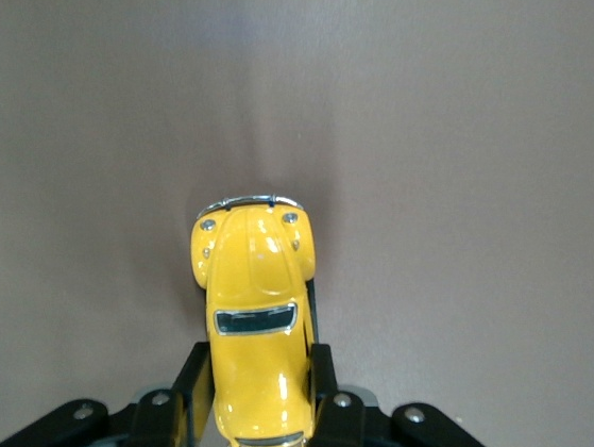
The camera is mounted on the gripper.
> From the camera, how far is the car at column 255, row 301 (inches)?
Roughly 5.4 inches
> Give the depth of the point at column 563, row 167 relative to the camera. Report lengths in inches.
Roughly 6.7 inches
> Depth of the point at column 373, row 230 from the viewer (inches)?
Roughly 6.6 inches
> Less than 2 inches from the camera: is that where the point at column 301, row 32 is?
No
